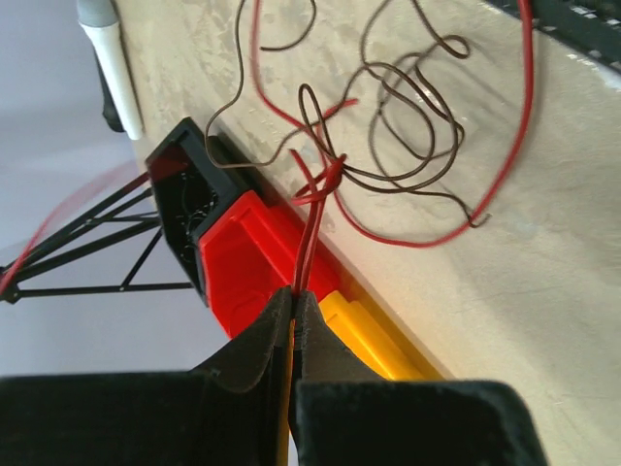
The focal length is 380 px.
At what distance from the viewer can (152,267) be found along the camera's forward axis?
0.873 metres

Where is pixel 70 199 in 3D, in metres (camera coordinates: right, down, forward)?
(-0.571, -0.085, 0.867)

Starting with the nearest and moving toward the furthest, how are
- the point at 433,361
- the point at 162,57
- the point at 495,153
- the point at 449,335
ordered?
the point at 495,153 < the point at 449,335 < the point at 433,361 < the point at 162,57

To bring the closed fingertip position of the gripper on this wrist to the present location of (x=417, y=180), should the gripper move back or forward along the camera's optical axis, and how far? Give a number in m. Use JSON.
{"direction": "forward", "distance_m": 0.064}

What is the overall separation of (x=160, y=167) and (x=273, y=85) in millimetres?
178

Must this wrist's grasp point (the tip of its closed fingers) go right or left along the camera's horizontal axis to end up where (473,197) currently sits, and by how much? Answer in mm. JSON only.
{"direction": "right", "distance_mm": 86}

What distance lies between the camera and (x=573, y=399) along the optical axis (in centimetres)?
18.9

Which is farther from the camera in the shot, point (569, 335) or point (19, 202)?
point (19, 202)

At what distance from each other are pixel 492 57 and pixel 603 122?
49 mm

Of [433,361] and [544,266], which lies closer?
[544,266]

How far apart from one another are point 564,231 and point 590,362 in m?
0.066

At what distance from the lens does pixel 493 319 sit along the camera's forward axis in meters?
0.210

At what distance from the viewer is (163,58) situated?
452 mm

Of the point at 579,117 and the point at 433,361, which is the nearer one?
the point at 579,117

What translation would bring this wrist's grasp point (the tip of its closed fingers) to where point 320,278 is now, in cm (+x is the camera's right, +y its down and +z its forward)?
(1.1, 0.9, 15.0)

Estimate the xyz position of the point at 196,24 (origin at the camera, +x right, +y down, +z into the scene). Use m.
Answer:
(-0.112, -0.196, 0.348)

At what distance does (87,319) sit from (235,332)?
536mm

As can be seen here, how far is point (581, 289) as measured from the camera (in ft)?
0.534

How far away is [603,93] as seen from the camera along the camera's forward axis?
12.9 centimetres

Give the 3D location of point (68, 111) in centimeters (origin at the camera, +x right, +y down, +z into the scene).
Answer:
(-48.0, -24.1, 72.2)

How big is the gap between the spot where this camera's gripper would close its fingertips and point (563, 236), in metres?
0.117

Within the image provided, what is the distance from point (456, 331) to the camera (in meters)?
0.238

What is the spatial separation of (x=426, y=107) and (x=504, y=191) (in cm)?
5.6

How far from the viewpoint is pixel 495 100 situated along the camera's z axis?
15.9cm

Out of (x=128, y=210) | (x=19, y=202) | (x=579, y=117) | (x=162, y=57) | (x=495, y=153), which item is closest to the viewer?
(x=579, y=117)

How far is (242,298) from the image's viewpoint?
447mm

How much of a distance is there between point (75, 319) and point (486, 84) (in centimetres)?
88.1
